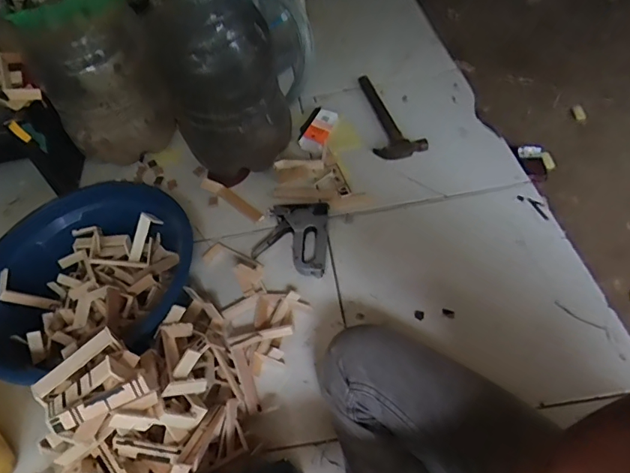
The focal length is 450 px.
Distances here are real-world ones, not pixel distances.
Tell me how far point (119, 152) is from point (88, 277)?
1.080 ft

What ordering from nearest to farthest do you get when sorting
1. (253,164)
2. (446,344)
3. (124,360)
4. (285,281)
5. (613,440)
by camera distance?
1. (613,440)
2. (124,360)
3. (446,344)
4. (285,281)
5. (253,164)

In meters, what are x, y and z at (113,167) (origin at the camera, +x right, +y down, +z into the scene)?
(-0.450, -0.155, 0.986)

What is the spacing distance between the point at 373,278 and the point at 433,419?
11.56 inches

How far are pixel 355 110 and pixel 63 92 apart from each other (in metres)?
0.604

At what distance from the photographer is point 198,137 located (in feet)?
2.893

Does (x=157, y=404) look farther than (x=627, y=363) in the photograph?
No

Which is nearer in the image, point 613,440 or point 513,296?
point 613,440

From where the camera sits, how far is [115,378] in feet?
1.559

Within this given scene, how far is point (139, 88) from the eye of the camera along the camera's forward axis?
2.922 feet

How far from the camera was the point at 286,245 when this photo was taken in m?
0.823

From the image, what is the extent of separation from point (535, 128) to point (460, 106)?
23.3 centimetres

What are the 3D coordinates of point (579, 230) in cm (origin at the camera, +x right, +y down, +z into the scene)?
(52.8, -1.3, 93.1)

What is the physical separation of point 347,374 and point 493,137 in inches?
23.90

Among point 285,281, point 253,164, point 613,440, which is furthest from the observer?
point 253,164

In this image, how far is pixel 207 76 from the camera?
723 mm

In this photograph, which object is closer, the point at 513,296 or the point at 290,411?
the point at 290,411

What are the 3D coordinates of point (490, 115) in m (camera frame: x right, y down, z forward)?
(0.477, -0.329, 1.259)

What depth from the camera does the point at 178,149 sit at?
3.430 feet

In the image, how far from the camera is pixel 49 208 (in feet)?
2.521

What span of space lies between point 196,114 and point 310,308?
39.1 cm

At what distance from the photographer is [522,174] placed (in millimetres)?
872

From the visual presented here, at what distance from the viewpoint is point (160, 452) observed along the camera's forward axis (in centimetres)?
51.4
